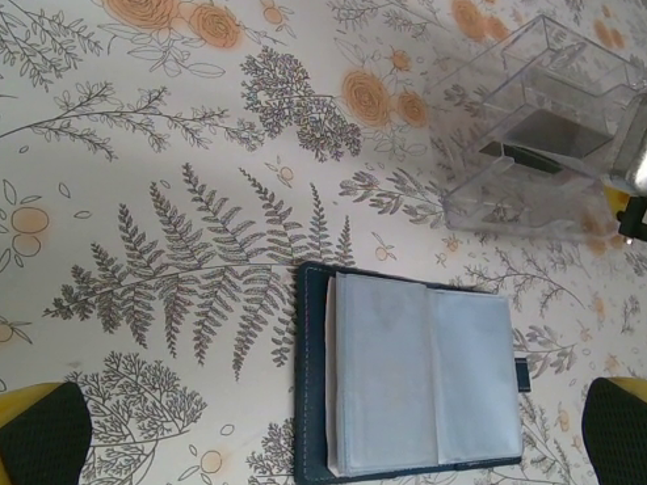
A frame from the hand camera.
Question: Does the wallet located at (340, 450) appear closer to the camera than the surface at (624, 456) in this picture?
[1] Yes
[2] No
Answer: [2] No

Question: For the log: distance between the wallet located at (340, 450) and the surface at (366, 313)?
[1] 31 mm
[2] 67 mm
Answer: [2] 67 mm

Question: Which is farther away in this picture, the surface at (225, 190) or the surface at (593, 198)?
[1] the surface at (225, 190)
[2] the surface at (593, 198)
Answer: [2] the surface at (593, 198)

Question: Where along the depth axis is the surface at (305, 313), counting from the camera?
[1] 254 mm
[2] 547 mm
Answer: [1] 254 mm

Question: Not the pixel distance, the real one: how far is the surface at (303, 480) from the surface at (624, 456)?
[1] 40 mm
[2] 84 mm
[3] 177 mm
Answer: [3] 177 mm

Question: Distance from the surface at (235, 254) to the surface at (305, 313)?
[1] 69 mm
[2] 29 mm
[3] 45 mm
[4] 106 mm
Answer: [3] 45 mm

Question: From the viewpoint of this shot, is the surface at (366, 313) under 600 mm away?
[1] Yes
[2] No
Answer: [1] Yes

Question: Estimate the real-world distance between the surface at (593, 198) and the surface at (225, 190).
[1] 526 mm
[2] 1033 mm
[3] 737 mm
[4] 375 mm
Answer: [4] 375 mm

